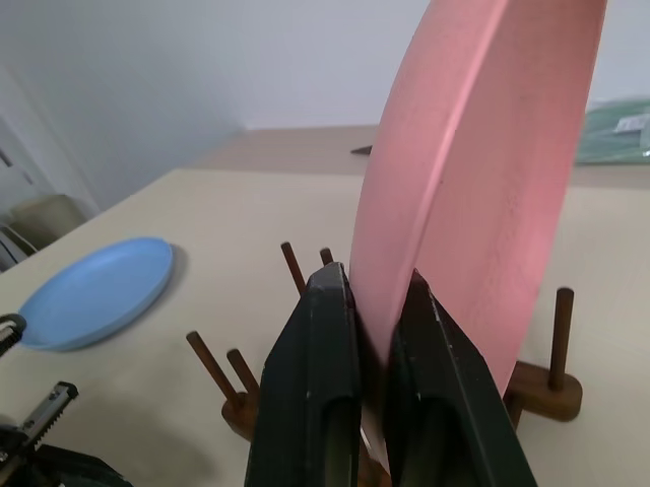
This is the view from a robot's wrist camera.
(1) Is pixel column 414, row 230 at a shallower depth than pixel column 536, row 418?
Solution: Yep.
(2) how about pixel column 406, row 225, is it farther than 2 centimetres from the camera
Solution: Yep.
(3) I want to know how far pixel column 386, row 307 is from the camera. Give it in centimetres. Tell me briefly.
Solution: Pixel column 386, row 307 sits about 6.5 centimetres away.
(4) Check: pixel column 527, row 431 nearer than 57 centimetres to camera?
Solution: Yep.
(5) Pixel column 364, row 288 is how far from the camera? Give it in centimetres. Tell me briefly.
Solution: Estimated at 6.9 centimetres.
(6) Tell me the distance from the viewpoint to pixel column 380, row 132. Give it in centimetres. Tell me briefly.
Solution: That's 7.2 centimetres.
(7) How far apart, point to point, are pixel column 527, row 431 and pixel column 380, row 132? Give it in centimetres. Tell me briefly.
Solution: About 23.2 centimetres.
